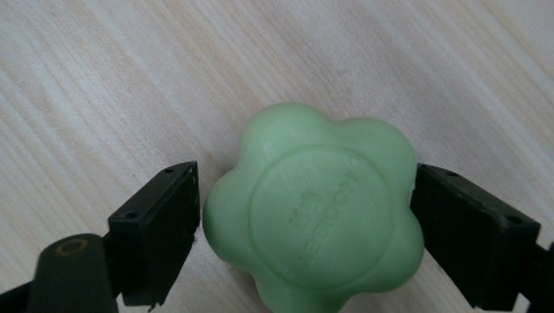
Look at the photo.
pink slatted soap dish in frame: NO
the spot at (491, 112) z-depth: 11.0 cm
